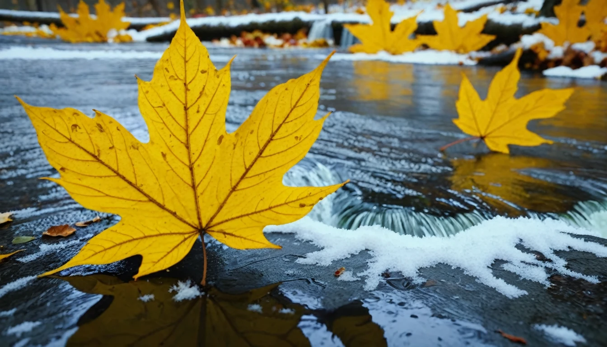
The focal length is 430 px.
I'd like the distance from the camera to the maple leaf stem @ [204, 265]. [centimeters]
Roughly 21.6 cm
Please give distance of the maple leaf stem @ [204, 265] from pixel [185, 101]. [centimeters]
Roughly 8.1 cm
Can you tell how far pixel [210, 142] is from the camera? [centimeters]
Roughly 20.6 cm
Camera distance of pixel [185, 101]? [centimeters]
Roughly 20.2 cm
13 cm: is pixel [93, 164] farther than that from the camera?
Yes
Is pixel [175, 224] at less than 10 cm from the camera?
No
